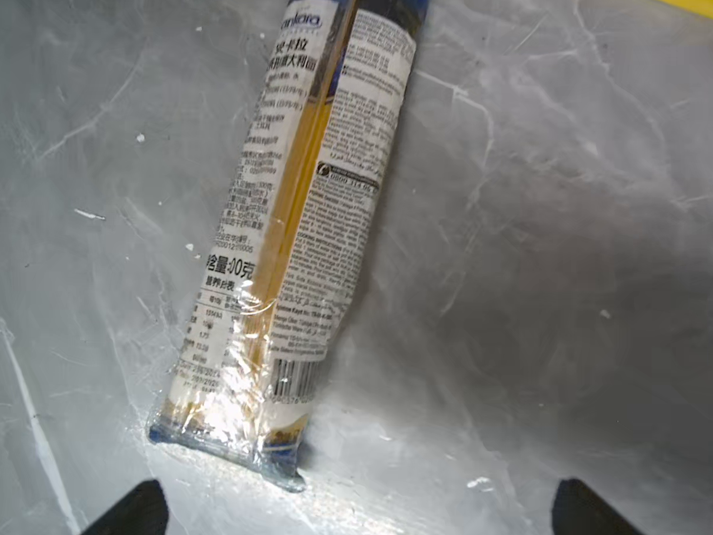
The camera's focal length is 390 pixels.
The navy bag seen at x=297, y=178 lies at roughly 19.9 centimeters from the camera.
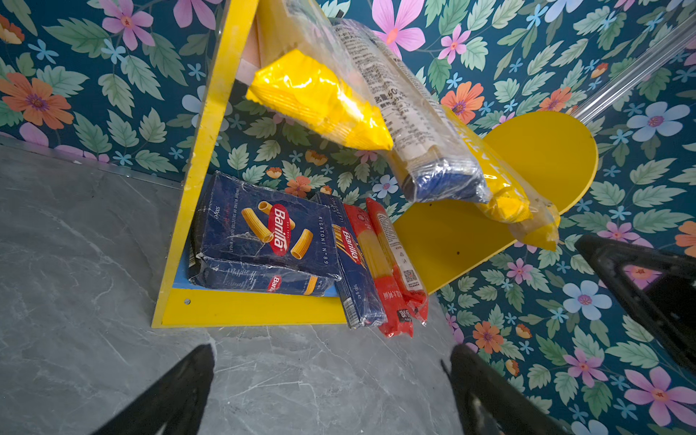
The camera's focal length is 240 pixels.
The wide blue box seen at x=263, y=233 lies at roughly 34.1 centimeters from the camera.
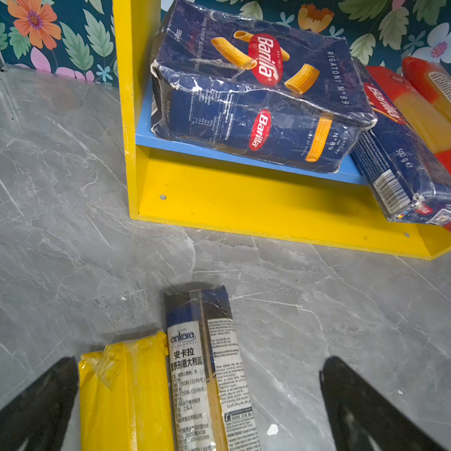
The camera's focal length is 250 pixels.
The white label seen at x=199, y=351 lies at roughly 26.4 centimeters from the camera.
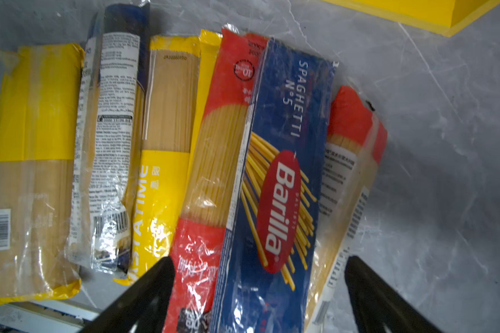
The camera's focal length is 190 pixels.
The yellow bag seen at x=33, y=169 lies at roughly 20.1 centimeters from the camera.
